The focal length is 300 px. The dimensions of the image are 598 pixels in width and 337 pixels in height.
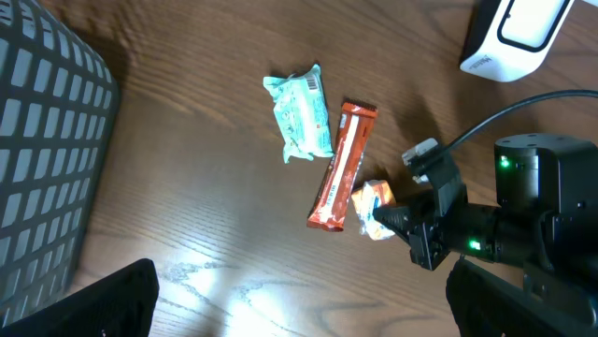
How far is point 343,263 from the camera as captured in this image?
0.444 metres

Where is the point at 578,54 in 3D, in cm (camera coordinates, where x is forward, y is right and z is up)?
(46.6, 43.1, 17.6)

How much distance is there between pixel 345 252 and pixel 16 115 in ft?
1.269

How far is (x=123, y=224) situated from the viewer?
1.339ft

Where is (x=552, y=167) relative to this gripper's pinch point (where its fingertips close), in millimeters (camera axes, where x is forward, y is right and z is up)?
(138, 196, 35)

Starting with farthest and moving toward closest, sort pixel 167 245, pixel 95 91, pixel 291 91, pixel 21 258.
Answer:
pixel 167 245 > pixel 291 91 > pixel 95 91 > pixel 21 258

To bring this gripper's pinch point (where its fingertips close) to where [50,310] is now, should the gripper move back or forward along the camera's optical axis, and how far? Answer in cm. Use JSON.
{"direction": "back", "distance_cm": 3.2}

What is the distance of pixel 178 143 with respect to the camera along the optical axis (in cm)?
41.0

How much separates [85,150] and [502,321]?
39.3 centimetres

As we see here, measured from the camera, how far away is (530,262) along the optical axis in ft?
0.804

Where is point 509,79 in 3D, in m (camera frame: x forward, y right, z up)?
(0.433, 0.301, 0.129)

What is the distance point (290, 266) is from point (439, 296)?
23.6cm

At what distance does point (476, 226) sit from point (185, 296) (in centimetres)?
37.8

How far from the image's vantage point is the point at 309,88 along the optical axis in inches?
15.38

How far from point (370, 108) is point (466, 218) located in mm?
198

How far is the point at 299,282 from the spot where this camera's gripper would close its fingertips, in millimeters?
367

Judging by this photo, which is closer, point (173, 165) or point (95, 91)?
point (95, 91)

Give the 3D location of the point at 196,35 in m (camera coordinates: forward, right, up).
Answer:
(0.406, -0.140, 0.179)

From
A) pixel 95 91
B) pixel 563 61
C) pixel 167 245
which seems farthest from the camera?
pixel 563 61

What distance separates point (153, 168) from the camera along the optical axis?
0.408m

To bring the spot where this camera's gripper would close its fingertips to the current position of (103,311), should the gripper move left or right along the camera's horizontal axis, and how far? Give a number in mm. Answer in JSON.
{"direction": "left", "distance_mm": 46}

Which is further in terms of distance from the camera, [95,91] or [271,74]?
[271,74]

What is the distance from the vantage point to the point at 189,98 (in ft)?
1.341

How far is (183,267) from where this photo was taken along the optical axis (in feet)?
1.377

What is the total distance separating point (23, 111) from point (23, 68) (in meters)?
0.032

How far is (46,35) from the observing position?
0.227m

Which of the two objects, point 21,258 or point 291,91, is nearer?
point 21,258
